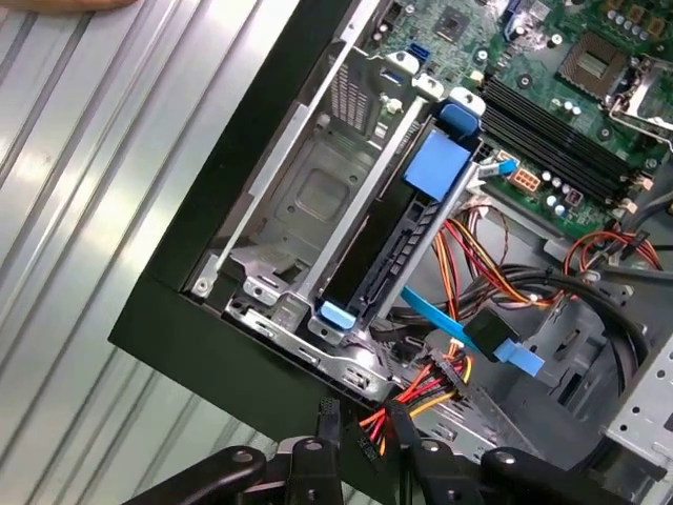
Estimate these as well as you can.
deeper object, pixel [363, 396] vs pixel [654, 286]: pixel [654, 286]
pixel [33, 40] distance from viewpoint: 341 millimetres
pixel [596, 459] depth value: 208 millimetres
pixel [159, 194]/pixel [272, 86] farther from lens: pixel [159, 194]
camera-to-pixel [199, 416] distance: 362 millimetres
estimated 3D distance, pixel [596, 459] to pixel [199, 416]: 297 millimetres
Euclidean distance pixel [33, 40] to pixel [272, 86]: 303 millimetres
